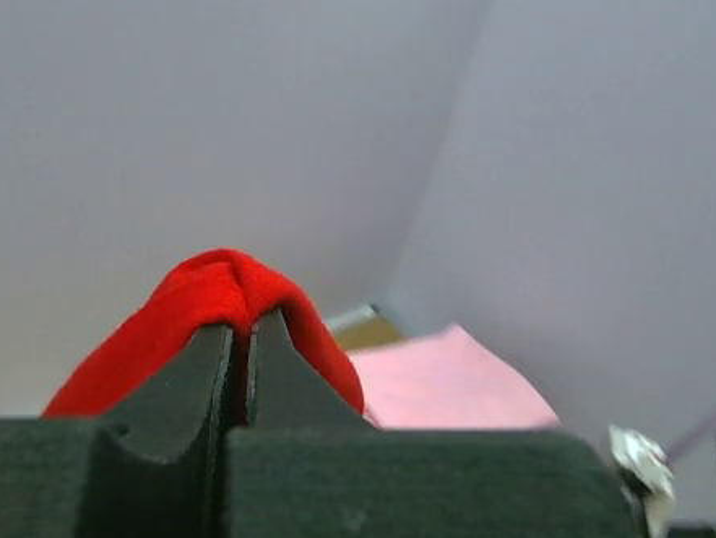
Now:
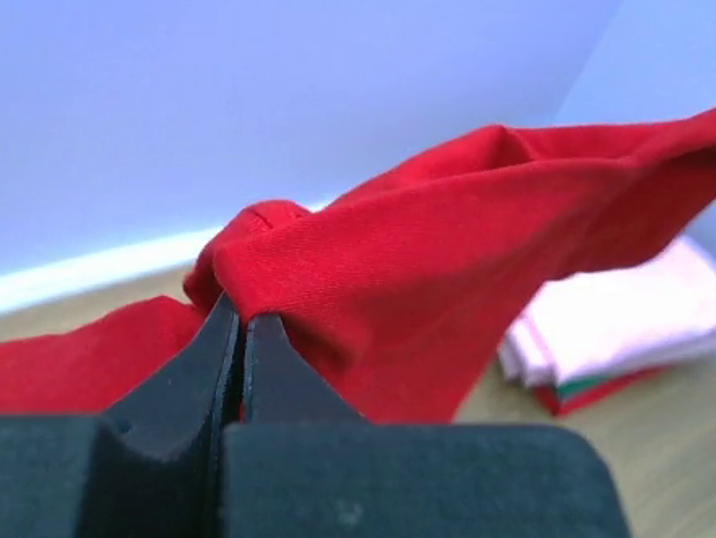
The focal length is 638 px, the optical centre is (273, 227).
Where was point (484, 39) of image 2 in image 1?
[328, 220]
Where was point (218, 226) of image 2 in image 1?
hidden
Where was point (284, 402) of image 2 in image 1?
on the gripper
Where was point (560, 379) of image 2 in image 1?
hidden
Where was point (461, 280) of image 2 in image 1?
hidden
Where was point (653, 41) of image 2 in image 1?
[452, 212]
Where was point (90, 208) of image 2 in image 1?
[8, 390]
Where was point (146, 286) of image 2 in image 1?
hidden
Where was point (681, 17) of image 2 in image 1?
[467, 194]
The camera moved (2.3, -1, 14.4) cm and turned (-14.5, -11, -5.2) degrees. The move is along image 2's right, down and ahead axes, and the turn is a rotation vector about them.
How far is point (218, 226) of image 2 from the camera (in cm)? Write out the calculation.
Same point in image 1: hidden, so can't triangulate
Estimated depth ≈ 76.0 cm
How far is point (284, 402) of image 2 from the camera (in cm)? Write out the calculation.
Same point in image 1: it moves with the camera, so can't triangulate
Estimated depth ≈ 8.4 cm
